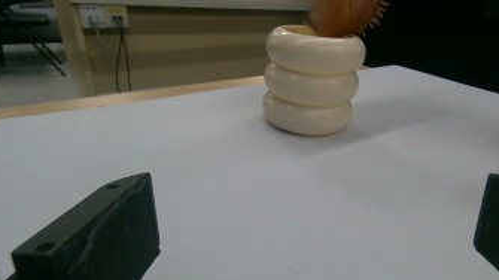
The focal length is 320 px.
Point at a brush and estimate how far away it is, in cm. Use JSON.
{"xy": [340, 18], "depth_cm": 32.4}
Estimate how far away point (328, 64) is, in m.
0.31
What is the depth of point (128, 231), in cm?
7.7
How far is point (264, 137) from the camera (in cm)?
34.1
